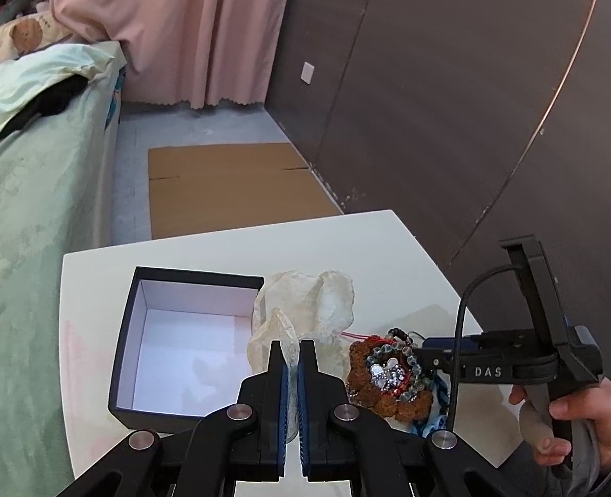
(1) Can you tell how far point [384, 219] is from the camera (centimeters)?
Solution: Depth: 43.2 centimeters.
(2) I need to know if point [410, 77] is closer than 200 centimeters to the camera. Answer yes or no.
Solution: Yes
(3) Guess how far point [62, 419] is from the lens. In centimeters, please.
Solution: It's about 16.4 centimeters away.
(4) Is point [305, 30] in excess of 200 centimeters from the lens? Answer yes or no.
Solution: No
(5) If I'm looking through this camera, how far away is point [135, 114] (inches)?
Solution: 54.2 inches.
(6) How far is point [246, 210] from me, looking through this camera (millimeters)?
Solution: Depth: 1044 millimeters.
